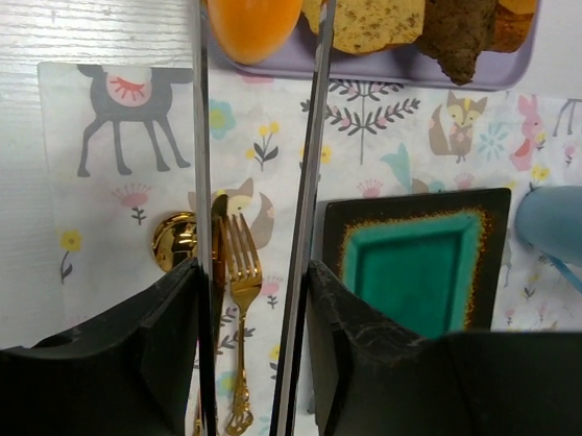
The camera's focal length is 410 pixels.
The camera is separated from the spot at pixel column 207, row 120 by 27.2 centimeters.
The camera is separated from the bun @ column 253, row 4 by 23.2 centimeters.
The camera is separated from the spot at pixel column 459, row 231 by 40.3 centimeters.
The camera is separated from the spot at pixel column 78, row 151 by 24.9 centimeters.
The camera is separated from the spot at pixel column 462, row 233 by 40.6 centimeters.
